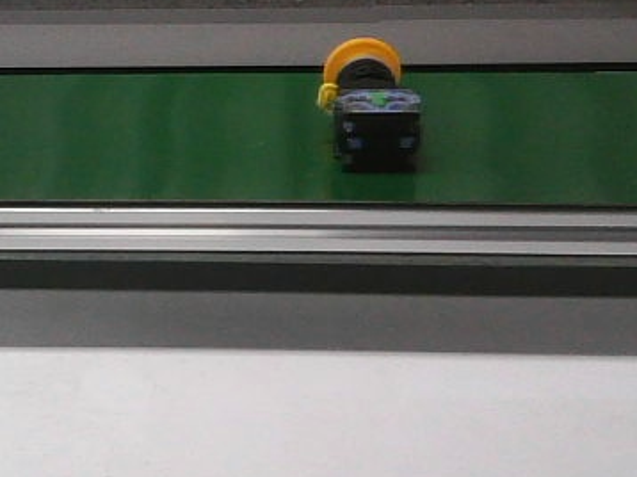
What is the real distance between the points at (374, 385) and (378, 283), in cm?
7.3
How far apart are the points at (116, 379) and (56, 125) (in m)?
0.13
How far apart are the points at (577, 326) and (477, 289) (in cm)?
4.7
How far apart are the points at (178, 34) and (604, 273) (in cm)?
38.1
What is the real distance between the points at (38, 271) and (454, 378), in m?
0.21
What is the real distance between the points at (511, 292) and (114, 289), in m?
0.19
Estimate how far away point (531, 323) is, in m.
0.39
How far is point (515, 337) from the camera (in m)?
0.38
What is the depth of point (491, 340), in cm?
38.1
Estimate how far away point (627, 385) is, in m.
0.35
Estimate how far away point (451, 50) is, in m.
0.68
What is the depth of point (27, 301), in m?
0.41
